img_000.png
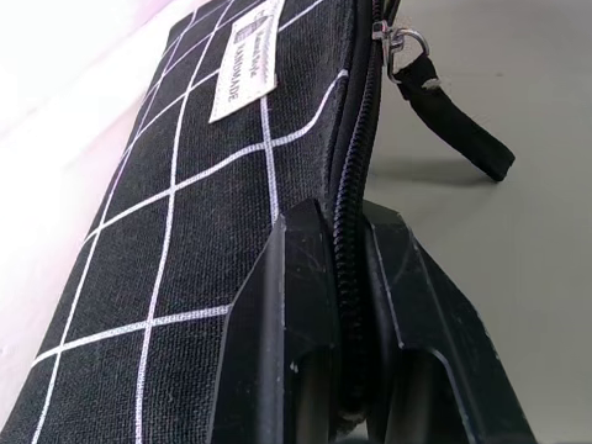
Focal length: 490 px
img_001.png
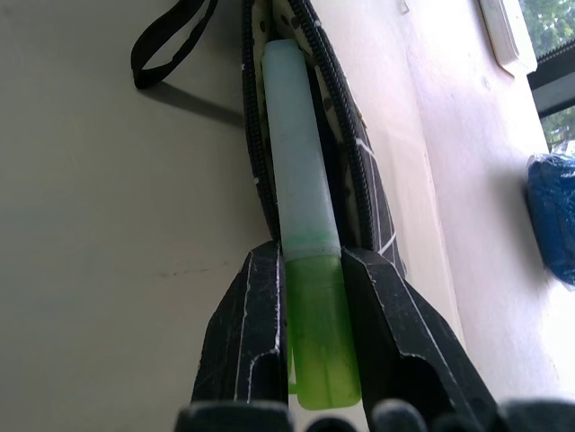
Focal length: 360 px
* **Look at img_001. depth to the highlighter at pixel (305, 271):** 9.0 cm
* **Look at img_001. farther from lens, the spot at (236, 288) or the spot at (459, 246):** The spot at (459, 246)
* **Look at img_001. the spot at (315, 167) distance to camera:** 10.0 cm
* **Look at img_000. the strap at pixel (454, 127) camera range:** 14.5 cm
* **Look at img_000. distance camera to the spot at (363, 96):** 9.8 cm
